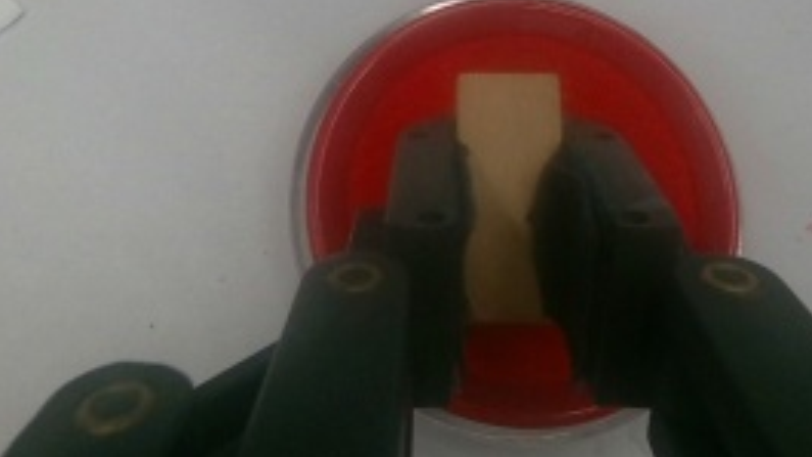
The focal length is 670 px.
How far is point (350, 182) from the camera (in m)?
0.113
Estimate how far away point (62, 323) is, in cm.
11.5
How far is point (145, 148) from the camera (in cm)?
12.4
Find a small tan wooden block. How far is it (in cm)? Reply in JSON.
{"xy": [507, 102], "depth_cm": 9.5}
